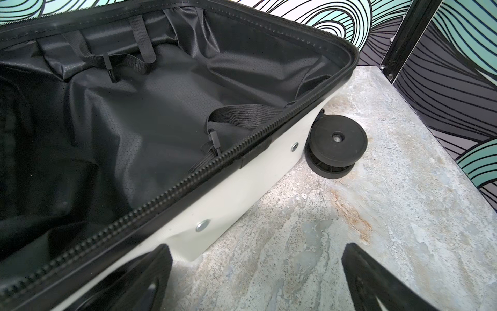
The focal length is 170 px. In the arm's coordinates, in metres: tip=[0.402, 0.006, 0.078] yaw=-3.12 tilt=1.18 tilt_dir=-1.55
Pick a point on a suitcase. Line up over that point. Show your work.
Suitcase: at (163, 101)
Where the gripper would land: (252, 278)
Offset right in the picture ≈ -0.136 m
Offset up in the picture ≈ 0.200 m
Picture right, in the arm's axes = (cos(yaw), sin(yaw)) = (cos(-3.12), sin(-3.12)) = (-1.000, -0.022)
Picture up, in the arm's axes = (-sin(yaw), cos(yaw)) = (0.022, -1.000)
Move = offset right × picture right + offset up × picture up = -0.136 × (-1.000, -0.022) + 0.200 × (0.022, -1.000) = (0.140, -0.197) m
Goal = tip + move = (0.402, 0.006) + (0.140, -0.197) = (0.542, -0.191) m
Length of the move = √(0.140² + (-0.197)²) = 0.242 m
Lined up to begin with (within 0.02 m)? 0.242 ≥ 0.02, so no
